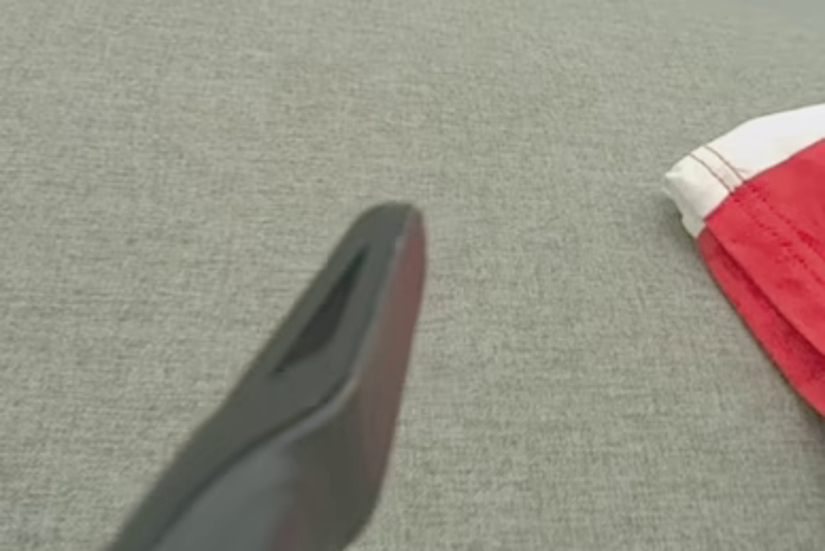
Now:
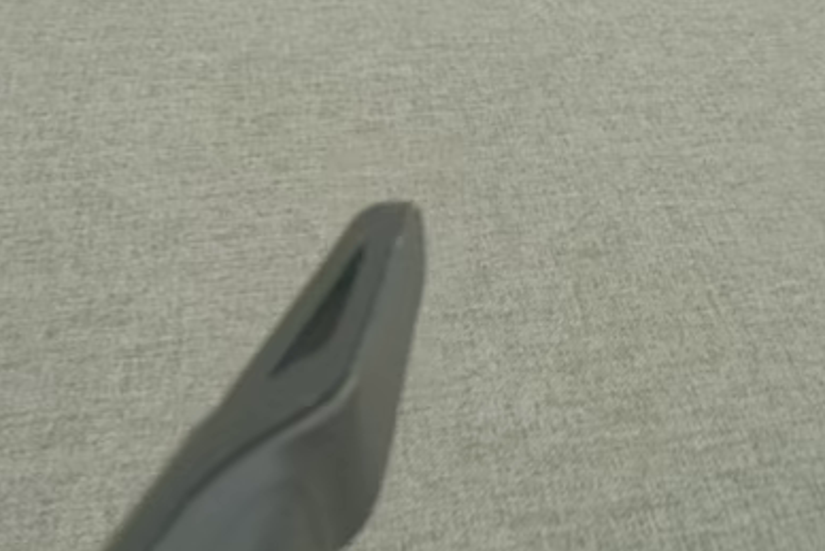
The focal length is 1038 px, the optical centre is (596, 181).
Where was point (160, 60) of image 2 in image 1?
[226, 52]
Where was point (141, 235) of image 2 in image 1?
[204, 182]
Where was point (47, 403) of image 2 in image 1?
[124, 291]
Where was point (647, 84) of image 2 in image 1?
[618, 129]
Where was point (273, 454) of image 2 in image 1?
on the gripper
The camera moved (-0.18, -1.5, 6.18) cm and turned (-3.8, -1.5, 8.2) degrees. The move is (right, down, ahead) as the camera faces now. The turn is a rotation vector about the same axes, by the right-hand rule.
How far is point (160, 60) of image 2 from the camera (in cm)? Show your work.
Same point in image 1: (226, 52)
Lens distortion: small
Without the rotation = (226, 52) rotated by (3.8, 1.5, -8.2) degrees = (234, 36)
Disparity in x = 234 - 160 = 74 px
Pixels from centre = 234 - 596 = -362 px
Depth = (focal length * move right - pixels from centre * move ahead) / disparity = (1038 * (-0.18) - (-362) * 6.18) / 74 = (-186.84 - (-2237.16)) / 74 = 2050.32 / 74 = 27.7 cm
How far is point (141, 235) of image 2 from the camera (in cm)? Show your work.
Same point in image 1: (204, 182)
Lens distortion: small
Without the rotation = (204, 182) rotated by (3.8, 1.5, -8.2) degrees = (234, 167)
Disparity in x = 234 - 141 = 93 px
Pixels from centre = 234 - 596 = -362 px
Depth = (focal length * move right - pixels from centre * move ahead) / disparity = (1038 * (-0.18) - (-362) * 6.18) / 93 = (-186.84 - (-2237.16)) / 93 = 2050.32 / 93 = 22.0 cm
